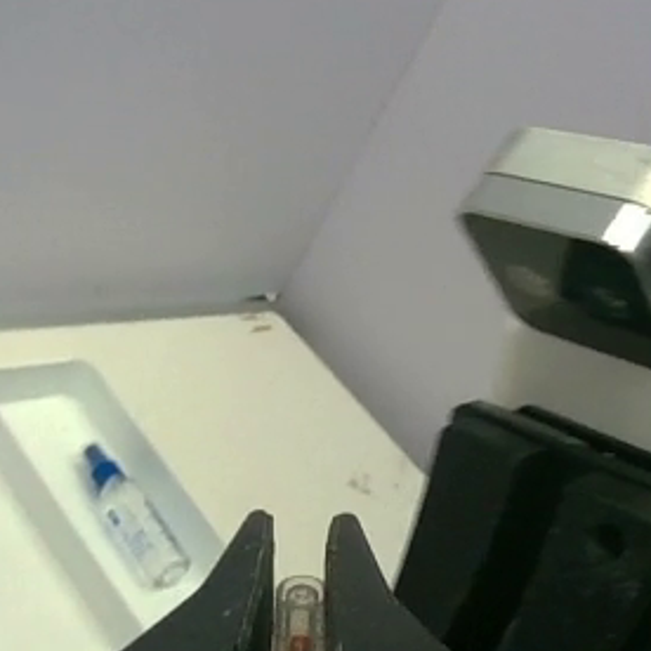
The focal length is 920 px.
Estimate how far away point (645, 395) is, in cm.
18.2
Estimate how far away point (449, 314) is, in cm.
97.9
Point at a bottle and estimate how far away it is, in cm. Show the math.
Location: (133, 515)
Edges: (105, 532), (152, 500)
Span in the image = √((152 - 105)² + (532 - 500)²) = 57 px
Actual span ≈ 4.2 cm
Distance = focal length × actual span / span in the image = 920 × 4.2 / 57 = 67.8 cm
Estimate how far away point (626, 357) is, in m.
0.183
